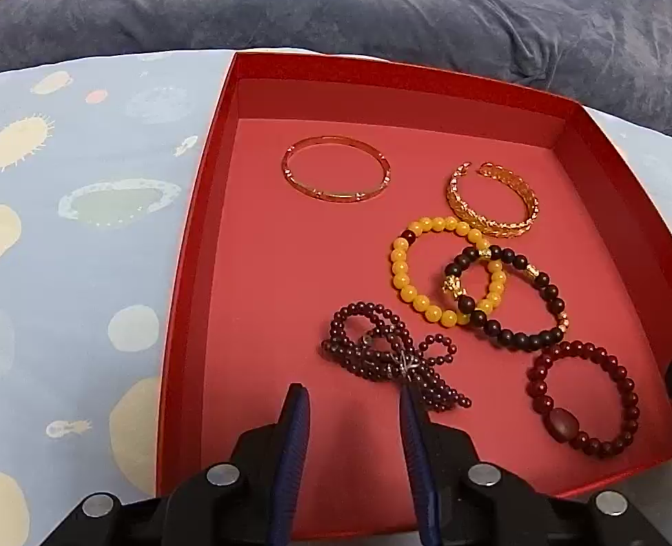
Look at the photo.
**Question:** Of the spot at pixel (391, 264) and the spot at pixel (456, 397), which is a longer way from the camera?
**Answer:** spot at pixel (391, 264)

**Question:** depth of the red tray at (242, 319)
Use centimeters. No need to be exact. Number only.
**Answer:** 18

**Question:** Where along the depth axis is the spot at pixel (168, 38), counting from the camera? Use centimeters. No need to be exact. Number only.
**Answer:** 63

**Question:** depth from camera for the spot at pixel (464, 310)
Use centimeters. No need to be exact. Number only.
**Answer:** 18

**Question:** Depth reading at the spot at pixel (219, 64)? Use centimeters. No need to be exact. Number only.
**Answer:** 31

